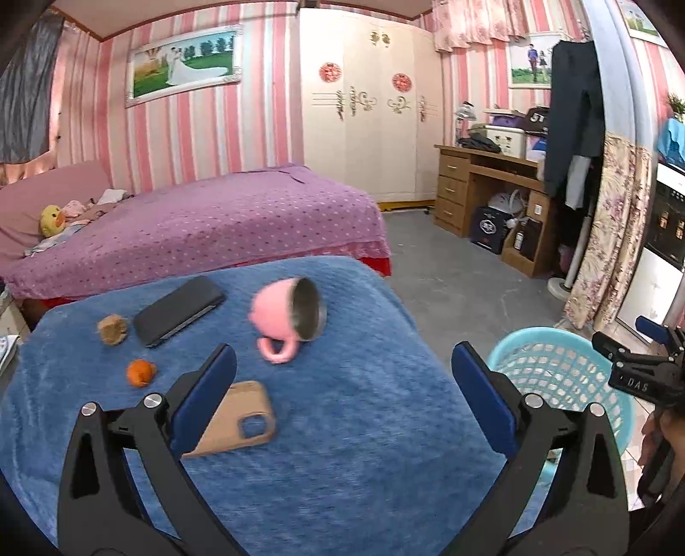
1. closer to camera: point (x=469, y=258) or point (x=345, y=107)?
Point (x=469, y=258).
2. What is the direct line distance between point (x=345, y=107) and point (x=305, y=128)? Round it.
Approximately 0.4 m.
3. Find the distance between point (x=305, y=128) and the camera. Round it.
Approximately 2.1 m.
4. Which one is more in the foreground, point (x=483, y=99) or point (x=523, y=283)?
Point (x=523, y=283).
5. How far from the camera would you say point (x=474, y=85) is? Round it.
Approximately 1.9 m.
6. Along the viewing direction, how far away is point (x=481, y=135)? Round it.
Approximately 1.8 m.
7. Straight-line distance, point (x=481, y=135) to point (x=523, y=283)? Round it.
Approximately 1.3 m.
